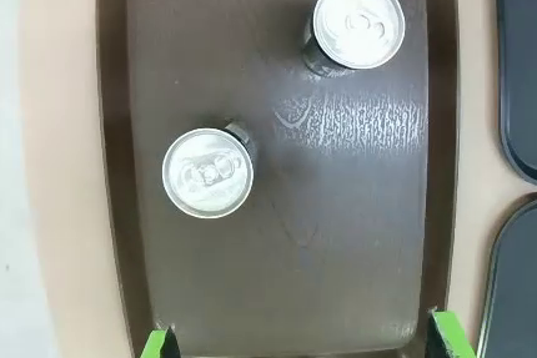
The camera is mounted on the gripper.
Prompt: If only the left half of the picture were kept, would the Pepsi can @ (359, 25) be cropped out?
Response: Yes.

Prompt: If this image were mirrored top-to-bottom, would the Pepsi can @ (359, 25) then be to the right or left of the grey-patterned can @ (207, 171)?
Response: Right.

